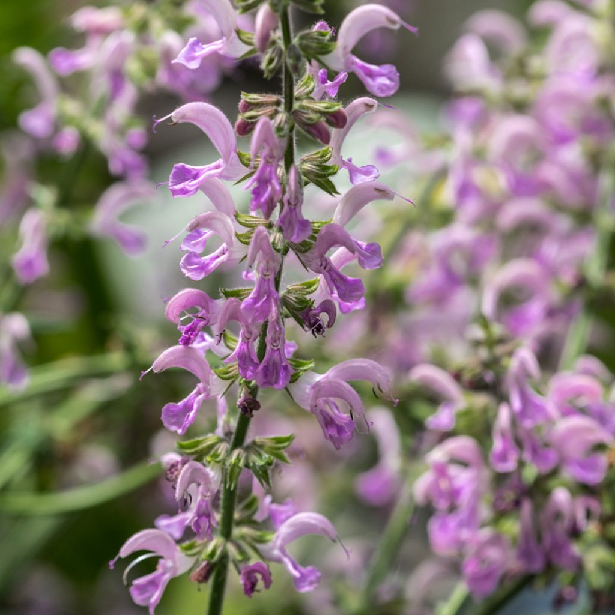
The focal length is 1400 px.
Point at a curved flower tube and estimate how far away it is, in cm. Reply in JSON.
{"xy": [219, 139], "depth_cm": 34.4}
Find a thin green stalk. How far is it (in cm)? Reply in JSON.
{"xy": [241, 417], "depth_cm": 34.4}
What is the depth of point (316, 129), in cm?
32.4
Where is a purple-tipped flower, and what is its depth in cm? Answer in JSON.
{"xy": [336, 393], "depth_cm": 35.3}
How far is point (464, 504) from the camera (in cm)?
46.8
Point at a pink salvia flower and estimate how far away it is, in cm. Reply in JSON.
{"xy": [352, 36], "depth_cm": 34.6}
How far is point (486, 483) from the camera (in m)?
0.472
